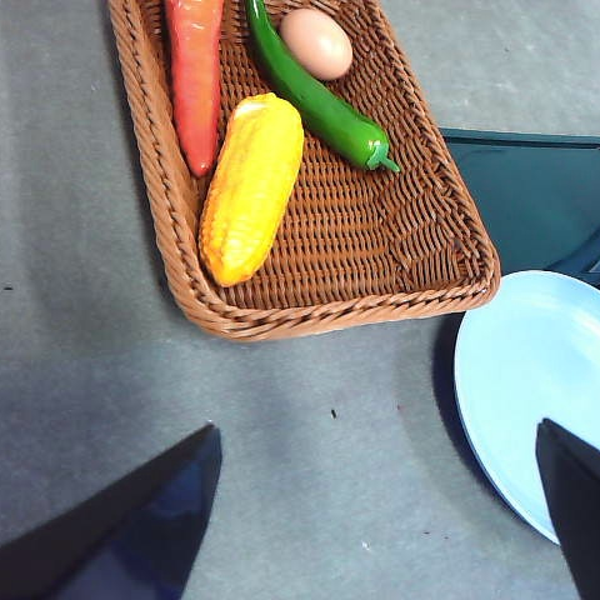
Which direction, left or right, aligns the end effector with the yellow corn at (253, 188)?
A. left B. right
A.
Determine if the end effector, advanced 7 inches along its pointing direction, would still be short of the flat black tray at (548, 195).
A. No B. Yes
B.
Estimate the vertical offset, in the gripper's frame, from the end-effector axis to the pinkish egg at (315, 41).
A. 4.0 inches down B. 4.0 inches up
B.
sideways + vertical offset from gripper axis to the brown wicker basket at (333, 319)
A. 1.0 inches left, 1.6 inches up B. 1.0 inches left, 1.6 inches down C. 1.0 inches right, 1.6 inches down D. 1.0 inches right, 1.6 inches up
B.
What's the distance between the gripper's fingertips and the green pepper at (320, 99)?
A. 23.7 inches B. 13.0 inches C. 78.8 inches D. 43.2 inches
B.
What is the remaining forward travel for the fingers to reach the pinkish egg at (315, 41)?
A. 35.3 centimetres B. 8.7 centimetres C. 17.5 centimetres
A.
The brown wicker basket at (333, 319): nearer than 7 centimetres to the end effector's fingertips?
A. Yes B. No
B.
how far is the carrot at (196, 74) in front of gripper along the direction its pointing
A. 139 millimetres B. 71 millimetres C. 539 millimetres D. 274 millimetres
D.
